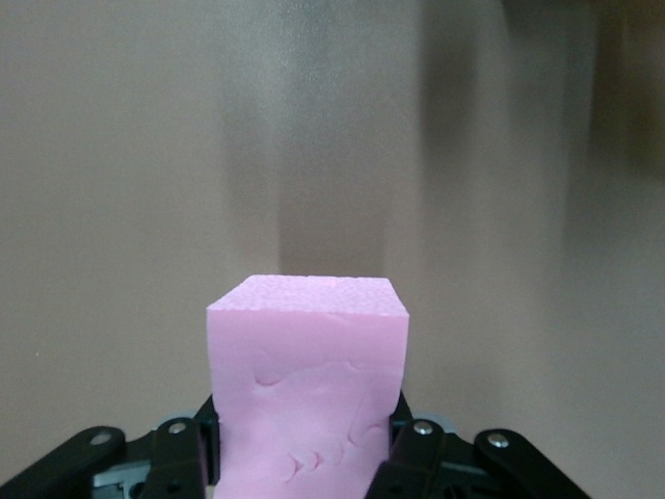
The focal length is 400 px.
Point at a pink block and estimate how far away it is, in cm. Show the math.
Pixel: (308, 350)
Edges: (212, 387), (400, 387)
Span in the image = 400 - 212 = 188 px
Physical span ≈ 5.7 cm
Distance = focal length · physical span / span in the image = 400 · 5.7 / 188 = 12.1 cm
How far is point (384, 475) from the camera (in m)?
0.088
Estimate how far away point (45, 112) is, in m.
0.231
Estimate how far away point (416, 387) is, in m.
0.247
